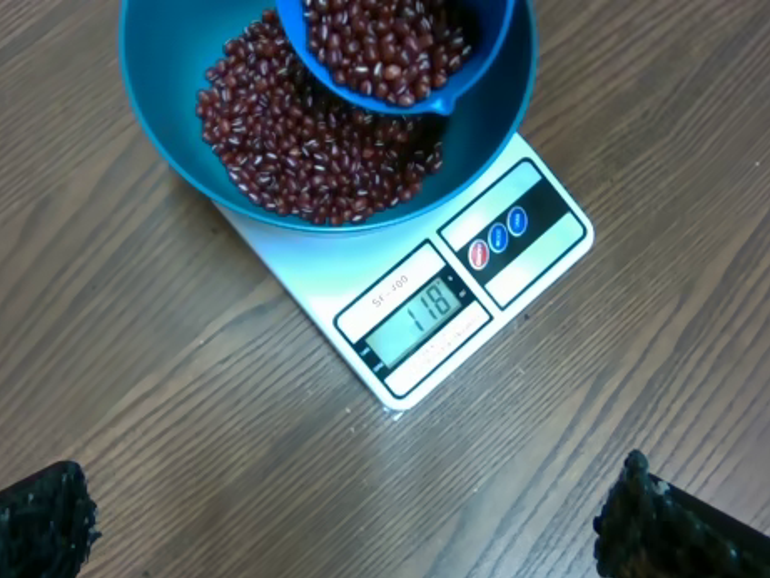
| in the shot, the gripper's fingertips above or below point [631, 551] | above |
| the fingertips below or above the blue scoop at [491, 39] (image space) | below |
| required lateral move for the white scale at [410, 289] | right |
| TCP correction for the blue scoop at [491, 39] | right: 5cm, up: 7cm |
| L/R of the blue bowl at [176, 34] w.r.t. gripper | left |
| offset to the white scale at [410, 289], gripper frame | right: 3cm, down: 5cm, forward: 19cm |
